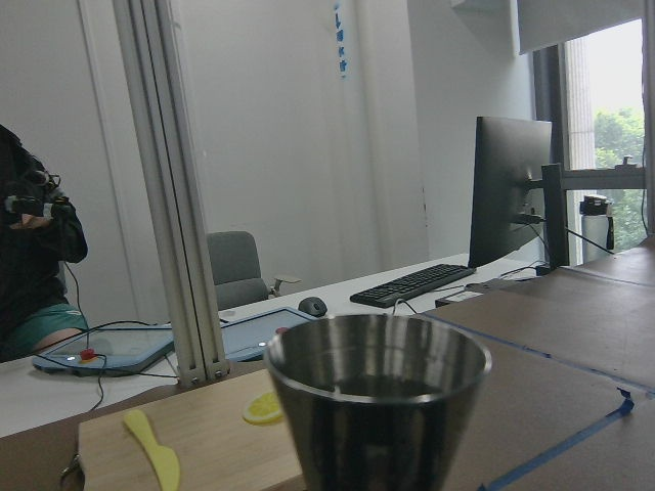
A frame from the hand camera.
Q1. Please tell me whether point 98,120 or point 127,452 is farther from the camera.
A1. Point 98,120

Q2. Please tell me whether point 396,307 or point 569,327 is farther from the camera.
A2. Point 396,307

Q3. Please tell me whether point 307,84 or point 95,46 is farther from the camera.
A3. Point 307,84

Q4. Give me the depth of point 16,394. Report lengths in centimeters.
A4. 95 centimeters

